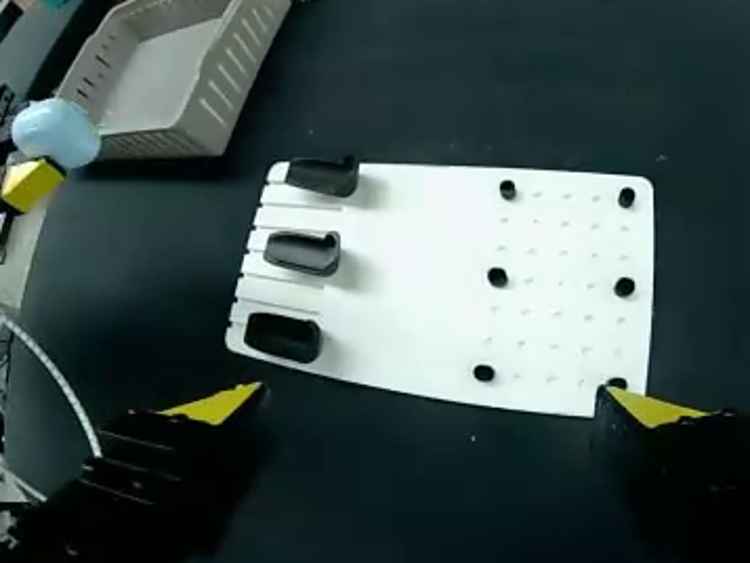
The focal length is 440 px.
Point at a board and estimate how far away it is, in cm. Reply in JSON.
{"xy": [551, 311], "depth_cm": 26.6}
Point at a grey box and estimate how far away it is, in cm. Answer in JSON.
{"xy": [173, 55], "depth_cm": 49.9}
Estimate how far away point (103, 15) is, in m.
0.927
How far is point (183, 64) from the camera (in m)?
0.482
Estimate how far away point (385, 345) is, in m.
0.284
